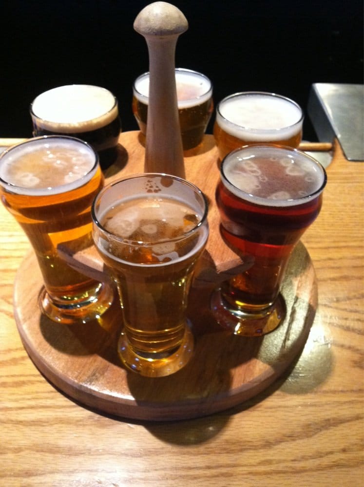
the round wooden serving tray at pixel (214,346) depth value: 0.458 m
the reddish beer glass at pixel (262,228) max extent: 0.121 m
the beer glass at pixel (152,264) measured length: 0.119 m
farthest of the glass base ring at pixel (247,317) and the glass rim at pixel (159,241): the glass base ring
object length the glass base ring at pixel (247,317): 0.047 m
